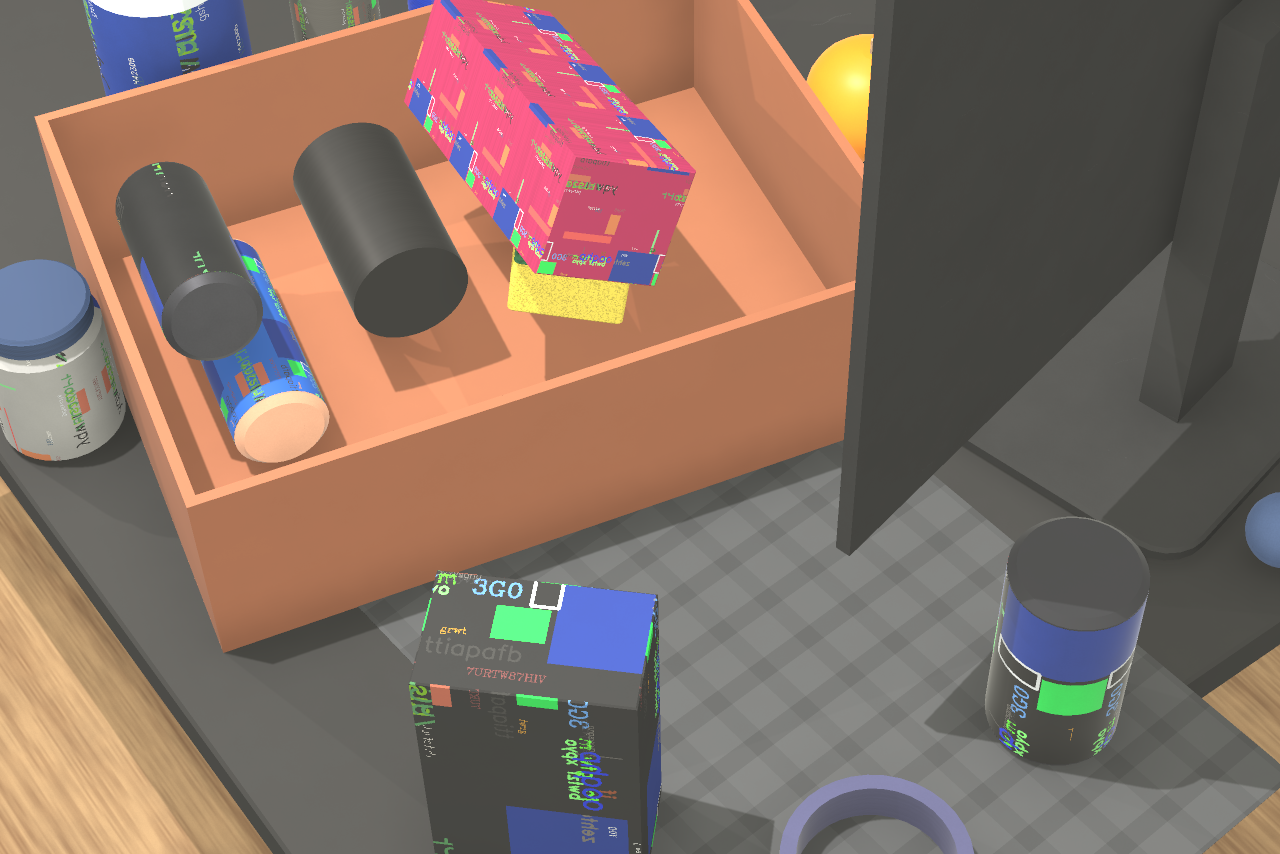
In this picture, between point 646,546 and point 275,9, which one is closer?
point 646,546

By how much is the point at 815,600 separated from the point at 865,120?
12.51 inches

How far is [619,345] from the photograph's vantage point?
1391 mm

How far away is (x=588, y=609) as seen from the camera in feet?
3.525

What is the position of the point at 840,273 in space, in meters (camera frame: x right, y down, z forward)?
(0.113, -0.087, 1.386)

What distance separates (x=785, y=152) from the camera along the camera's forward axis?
1.409m

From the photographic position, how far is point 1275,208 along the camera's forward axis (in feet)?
4.783

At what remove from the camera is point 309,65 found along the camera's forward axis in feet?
4.575

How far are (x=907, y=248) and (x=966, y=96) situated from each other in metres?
0.069

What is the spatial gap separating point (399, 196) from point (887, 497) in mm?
354

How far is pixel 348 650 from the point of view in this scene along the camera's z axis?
1261mm

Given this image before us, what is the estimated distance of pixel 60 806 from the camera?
190.3cm

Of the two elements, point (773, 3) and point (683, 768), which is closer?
point (683, 768)

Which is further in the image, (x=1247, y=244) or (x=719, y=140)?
(x=719, y=140)

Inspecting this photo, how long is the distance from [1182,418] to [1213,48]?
9.93 inches

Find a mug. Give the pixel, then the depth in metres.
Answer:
(379, 230), 1.313 metres

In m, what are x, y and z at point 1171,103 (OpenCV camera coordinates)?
(0.250, -0.152, 1.154)

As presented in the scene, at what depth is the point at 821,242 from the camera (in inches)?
55.11

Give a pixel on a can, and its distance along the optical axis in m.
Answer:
(188,262), 1.266 m
